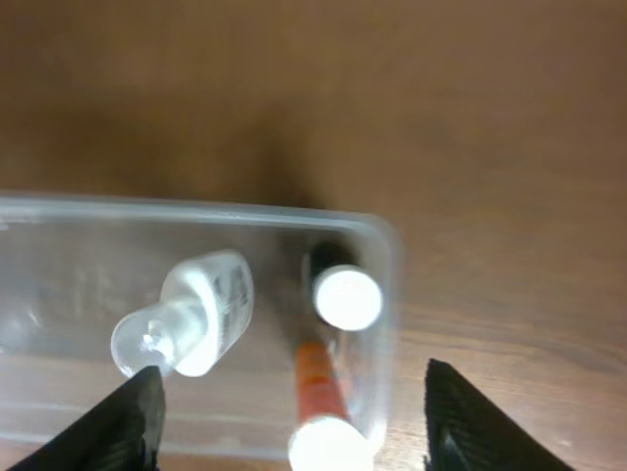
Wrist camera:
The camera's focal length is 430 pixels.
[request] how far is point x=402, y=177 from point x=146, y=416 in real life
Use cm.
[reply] 27.7 cm
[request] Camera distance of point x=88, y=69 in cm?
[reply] 31.4 cm
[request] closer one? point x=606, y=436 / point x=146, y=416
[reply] Point x=146, y=416
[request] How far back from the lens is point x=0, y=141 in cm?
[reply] 31.1 cm
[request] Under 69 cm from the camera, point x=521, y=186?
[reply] Yes
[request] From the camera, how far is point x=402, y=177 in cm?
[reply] 32.9 cm
